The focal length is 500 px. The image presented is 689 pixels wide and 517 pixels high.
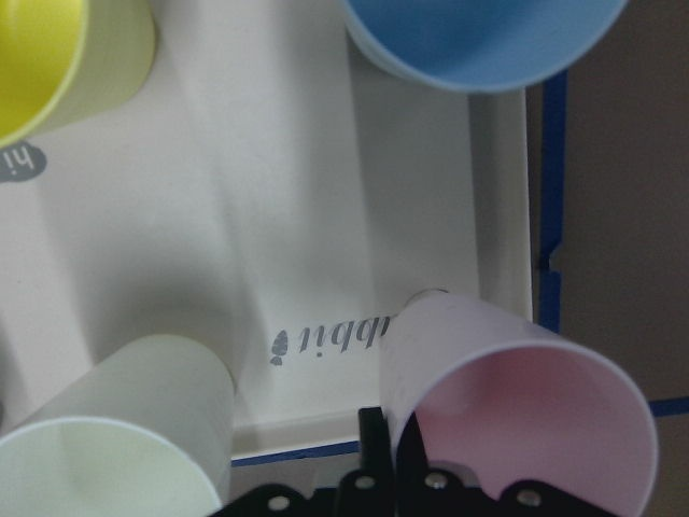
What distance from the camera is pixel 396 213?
0.785 feet

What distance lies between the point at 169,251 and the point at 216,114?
67mm

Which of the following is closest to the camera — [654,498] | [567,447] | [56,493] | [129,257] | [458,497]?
[458,497]

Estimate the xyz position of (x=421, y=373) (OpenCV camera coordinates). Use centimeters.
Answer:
(2.1, 3.4, 14.5)

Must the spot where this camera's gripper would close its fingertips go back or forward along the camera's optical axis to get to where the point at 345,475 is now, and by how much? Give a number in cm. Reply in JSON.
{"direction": "back", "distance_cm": 4.3}

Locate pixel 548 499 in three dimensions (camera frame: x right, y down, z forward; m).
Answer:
(0.041, 0.050, 0.103)

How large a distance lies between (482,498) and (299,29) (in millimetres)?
191

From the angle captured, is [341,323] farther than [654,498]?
No

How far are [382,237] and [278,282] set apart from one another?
2.17 inches

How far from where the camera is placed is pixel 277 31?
0.21 meters

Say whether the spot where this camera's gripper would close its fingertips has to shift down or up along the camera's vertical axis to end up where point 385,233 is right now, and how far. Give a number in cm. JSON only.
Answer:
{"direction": "up", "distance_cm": 7.0}

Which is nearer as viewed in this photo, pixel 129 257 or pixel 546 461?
pixel 546 461

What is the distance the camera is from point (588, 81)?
0.24 meters

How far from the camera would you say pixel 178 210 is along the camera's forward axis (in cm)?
22.9

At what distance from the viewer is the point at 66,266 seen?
0.758 feet

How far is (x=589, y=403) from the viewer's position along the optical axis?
16.6cm

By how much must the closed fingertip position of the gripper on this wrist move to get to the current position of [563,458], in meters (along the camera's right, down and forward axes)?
(0.062, 0.010, 0.010)

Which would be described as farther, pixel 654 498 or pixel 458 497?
pixel 654 498

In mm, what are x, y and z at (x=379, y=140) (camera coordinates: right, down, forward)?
(14, -55, 232)

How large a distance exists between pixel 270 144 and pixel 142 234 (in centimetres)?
7.2

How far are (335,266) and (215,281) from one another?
2.28 inches

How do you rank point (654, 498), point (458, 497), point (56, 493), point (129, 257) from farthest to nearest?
point (654, 498) > point (129, 257) > point (56, 493) > point (458, 497)

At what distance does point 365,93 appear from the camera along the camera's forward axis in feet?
0.74

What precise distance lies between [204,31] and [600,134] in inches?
7.54

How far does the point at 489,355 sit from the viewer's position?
8.38 inches

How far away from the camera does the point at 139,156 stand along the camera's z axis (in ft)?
0.72

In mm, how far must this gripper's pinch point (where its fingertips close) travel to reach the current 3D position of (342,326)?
94
